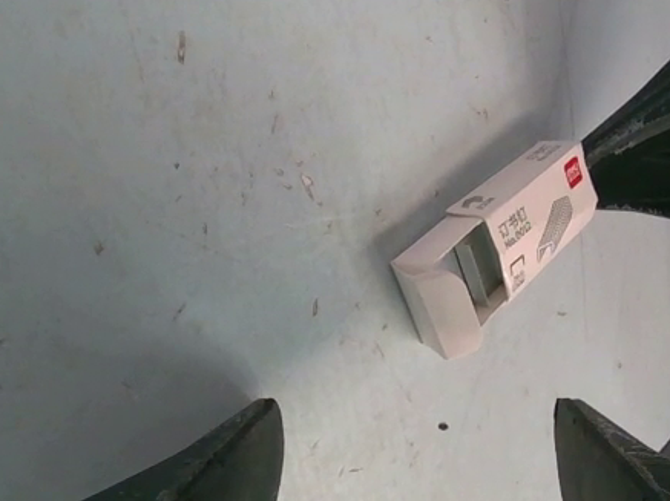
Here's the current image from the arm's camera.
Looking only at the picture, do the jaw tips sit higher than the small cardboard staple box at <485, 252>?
No.
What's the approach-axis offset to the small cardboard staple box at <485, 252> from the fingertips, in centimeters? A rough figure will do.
5 cm.
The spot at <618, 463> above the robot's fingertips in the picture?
No.
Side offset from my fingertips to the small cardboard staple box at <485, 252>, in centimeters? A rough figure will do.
2 cm to the right.
